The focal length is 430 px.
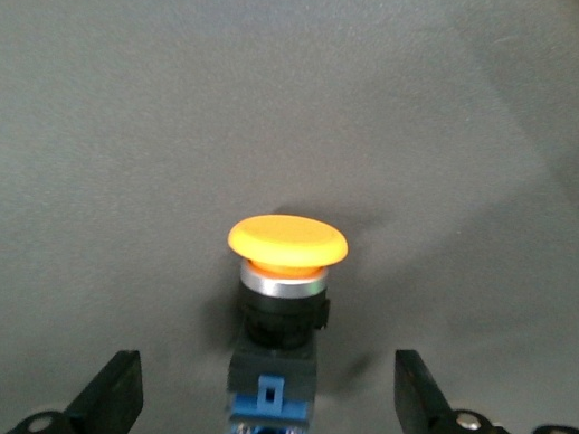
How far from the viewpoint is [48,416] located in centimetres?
10.8

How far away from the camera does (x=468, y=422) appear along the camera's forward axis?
0.336 feet

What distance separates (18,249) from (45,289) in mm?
19

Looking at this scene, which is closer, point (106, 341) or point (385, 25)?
point (385, 25)

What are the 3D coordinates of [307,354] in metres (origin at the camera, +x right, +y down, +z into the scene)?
(0.006, 0.046, 0.146)

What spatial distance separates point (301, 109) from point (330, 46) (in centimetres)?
2.5

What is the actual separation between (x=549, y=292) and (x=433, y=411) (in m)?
0.090

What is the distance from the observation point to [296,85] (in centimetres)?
16.0

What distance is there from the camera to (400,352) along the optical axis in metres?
0.144

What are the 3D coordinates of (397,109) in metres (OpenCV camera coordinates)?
(0.040, -0.040, 0.160)

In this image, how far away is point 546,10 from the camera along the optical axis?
15.2 cm

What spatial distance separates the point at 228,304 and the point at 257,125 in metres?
0.072

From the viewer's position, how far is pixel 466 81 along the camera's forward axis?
15.8 cm

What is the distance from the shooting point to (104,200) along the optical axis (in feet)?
0.557

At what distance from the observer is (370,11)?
15.5 centimetres

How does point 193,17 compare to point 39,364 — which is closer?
point 193,17

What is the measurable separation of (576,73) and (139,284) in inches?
7.27

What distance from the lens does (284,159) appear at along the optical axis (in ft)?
0.541

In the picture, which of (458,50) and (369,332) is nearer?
(458,50)

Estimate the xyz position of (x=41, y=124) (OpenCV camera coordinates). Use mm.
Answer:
(-96, -36, 165)

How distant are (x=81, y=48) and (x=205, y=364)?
13.3cm
